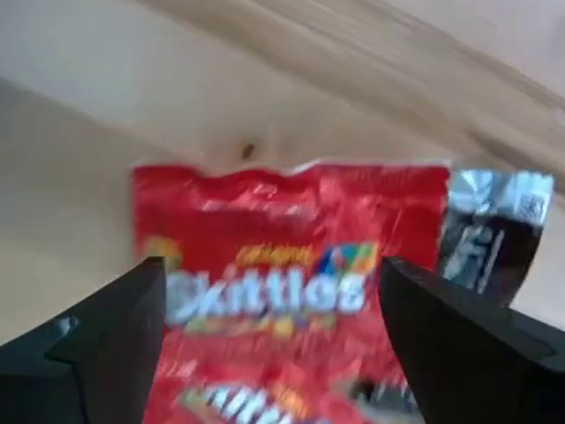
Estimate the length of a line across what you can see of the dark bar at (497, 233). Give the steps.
Real size ≈ 2.8 cm
Edge pixels: (443, 220), (540, 244)
Size in the image = √((540 − 443)² + (244 − 220)²) = 100 px
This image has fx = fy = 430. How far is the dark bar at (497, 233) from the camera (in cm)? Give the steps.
Distance = focal length × real size ÷ size in the image = 430 × 2.8 ÷ 100 = 12.0 cm
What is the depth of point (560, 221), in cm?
13.4
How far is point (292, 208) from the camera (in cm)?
11.7
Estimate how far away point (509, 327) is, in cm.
6.9
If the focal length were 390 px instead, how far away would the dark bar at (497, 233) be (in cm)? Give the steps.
Distance = focal length × real size ÷ size in the image = 390 × 2.8 ÷ 100 = 10.9 cm
